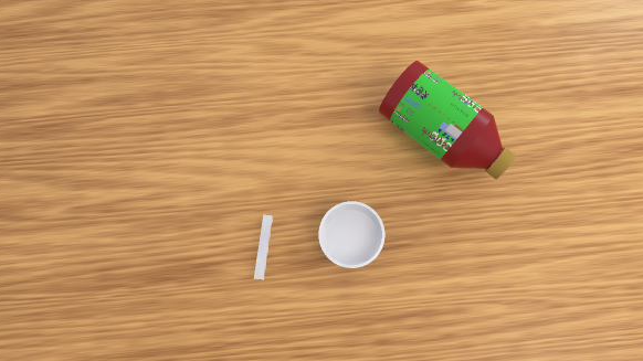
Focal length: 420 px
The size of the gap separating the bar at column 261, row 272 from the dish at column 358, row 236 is 5.1 centimetres.
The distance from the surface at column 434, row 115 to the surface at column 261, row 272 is 22.4 centimetres.
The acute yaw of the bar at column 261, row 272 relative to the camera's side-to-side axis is 84 degrees.
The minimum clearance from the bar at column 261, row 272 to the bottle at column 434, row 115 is 15.1 centimetres.
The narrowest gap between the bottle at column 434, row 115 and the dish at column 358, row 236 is 8.1 centimetres.
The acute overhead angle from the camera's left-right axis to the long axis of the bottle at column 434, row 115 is 41 degrees.
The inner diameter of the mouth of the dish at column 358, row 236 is 5.8 centimetres.
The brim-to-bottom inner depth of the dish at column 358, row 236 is 1.7 centimetres.
